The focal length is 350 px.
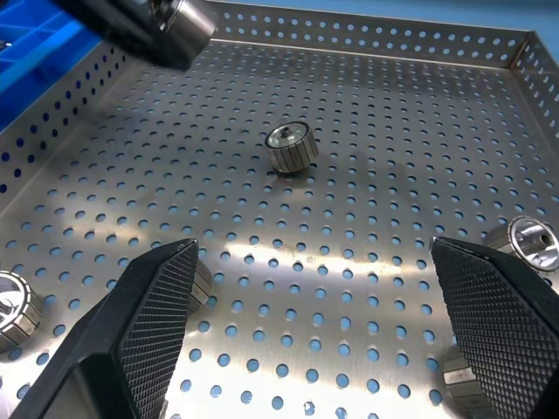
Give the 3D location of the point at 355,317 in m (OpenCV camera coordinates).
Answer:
(0.047, 0.063, 0.200)

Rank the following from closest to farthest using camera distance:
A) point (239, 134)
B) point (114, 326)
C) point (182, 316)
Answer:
point (114, 326), point (182, 316), point (239, 134)

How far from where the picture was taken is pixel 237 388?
175mm

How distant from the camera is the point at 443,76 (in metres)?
0.39

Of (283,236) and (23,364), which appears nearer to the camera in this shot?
(23,364)

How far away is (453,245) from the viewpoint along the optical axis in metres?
0.09

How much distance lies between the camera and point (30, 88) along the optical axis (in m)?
0.27

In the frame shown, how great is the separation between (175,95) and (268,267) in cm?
21.9

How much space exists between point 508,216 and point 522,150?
3.51 inches

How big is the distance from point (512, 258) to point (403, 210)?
0.594 feet

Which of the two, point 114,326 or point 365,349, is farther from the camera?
point 365,349

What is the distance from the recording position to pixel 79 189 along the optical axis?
0.26m

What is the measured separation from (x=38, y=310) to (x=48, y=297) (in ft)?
0.04

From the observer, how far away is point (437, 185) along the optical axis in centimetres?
27.3

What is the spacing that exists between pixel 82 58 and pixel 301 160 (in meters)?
0.22

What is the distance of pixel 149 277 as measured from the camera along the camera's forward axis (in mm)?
74

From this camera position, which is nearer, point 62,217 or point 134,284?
point 134,284

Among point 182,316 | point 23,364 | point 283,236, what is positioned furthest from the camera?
point 283,236

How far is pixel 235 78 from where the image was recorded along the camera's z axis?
1.212 ft

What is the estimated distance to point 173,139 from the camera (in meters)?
0.30

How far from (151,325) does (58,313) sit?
0.17 metres

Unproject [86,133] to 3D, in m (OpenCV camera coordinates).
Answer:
(-0.169, -0.068, 0.306)

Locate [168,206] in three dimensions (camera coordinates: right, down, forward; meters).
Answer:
(-0.079, -0.002, 0.254)
